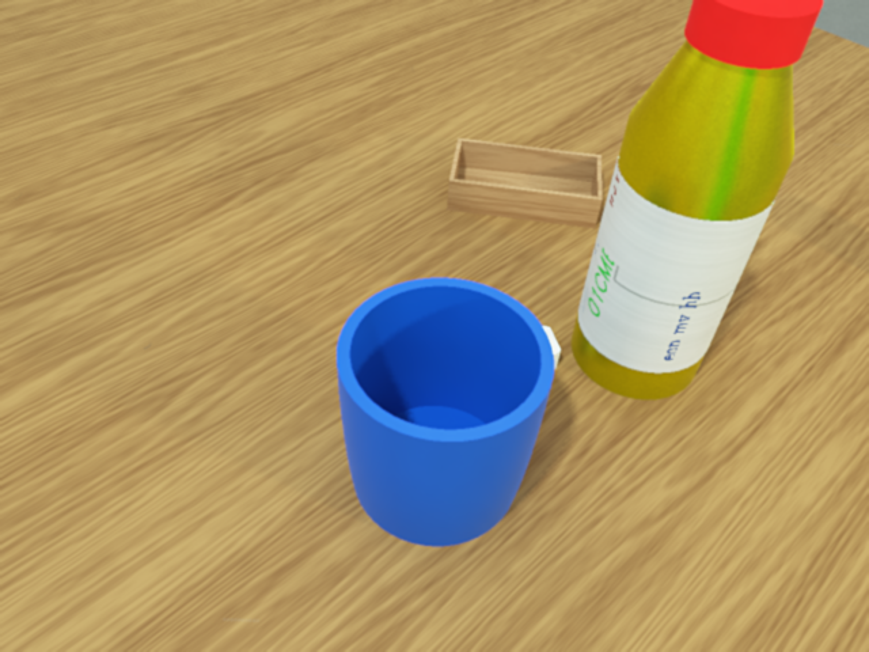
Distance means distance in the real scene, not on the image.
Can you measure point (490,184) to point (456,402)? 4.5 in
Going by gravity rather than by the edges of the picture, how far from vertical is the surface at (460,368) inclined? 3 degrees
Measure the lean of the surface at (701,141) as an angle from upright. 22 degrees
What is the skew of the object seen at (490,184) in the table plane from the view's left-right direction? 8 degrees
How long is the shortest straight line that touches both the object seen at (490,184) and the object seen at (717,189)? 1.9 in
